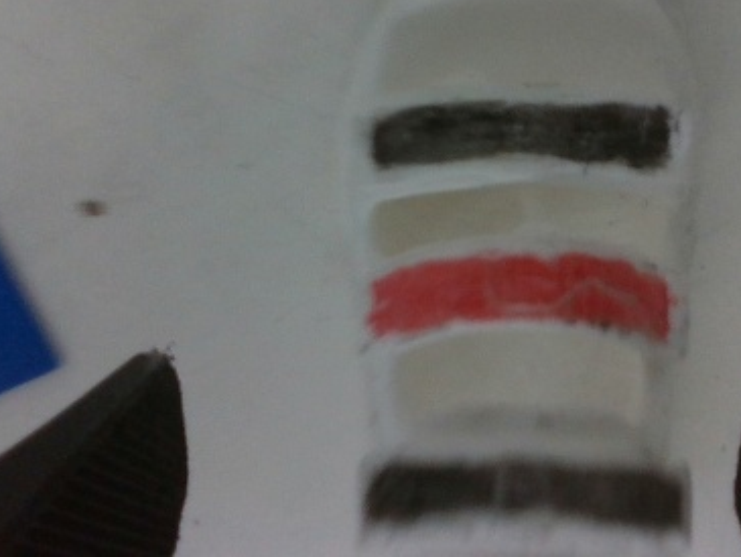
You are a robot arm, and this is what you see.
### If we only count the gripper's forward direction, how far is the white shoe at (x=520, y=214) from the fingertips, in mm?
About 29 mm along the axis.

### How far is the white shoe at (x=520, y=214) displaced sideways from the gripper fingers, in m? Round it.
Around 0.01 m to the right.

